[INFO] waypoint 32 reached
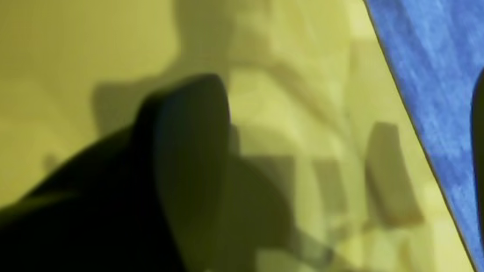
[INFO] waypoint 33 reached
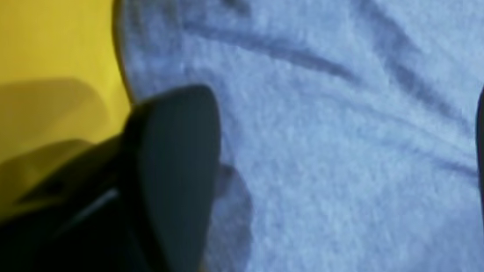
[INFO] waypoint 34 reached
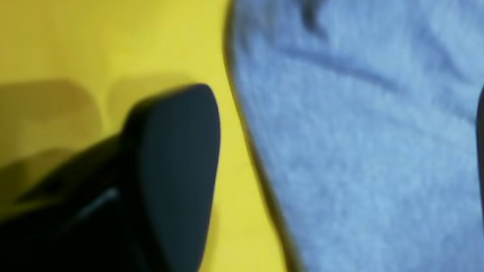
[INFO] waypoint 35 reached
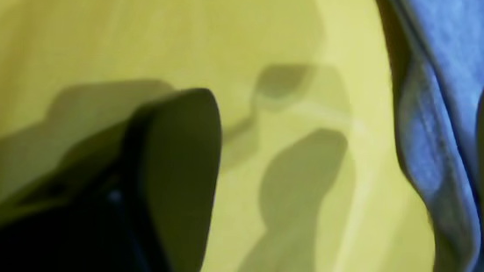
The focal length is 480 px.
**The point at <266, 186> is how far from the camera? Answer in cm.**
15.3

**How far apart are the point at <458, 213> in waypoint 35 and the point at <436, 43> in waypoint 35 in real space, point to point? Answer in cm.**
6.4

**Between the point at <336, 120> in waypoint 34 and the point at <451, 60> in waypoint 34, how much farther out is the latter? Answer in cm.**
5.4

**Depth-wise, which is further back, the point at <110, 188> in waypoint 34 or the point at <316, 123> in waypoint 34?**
point at <316, 123> in waypoint 34

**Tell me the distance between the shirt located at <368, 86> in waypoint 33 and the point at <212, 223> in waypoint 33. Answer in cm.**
9.8

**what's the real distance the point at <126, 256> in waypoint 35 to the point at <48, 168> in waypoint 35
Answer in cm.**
5.8

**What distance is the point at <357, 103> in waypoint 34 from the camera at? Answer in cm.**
22.8

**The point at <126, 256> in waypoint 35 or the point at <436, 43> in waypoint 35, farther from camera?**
point at <436, 43> in waypoint 35

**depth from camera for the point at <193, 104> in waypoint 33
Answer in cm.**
10.3

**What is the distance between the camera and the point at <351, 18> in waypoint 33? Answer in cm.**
21.8

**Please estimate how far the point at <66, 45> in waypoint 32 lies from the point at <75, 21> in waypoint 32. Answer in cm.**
1.1

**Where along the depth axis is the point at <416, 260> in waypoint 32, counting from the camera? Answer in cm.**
19.9

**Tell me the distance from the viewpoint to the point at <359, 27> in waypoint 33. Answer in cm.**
22.1

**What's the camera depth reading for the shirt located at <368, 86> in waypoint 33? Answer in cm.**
21.9

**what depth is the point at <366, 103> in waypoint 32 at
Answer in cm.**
20.4

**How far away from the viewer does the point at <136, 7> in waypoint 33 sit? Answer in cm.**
17.1

